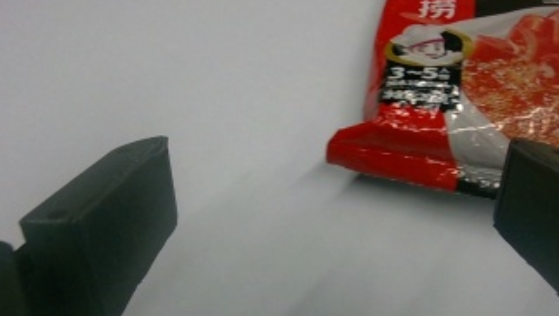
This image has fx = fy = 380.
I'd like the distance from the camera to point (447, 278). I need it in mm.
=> It's roughly 131 millimeters from the lens.
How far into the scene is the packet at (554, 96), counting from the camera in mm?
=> It's 137 millimeters away.
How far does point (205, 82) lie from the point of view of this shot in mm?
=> That's 224 millimeters.
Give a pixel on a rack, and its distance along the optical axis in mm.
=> I don't see the rack anywhere in the frame.
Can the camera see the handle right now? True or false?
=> False
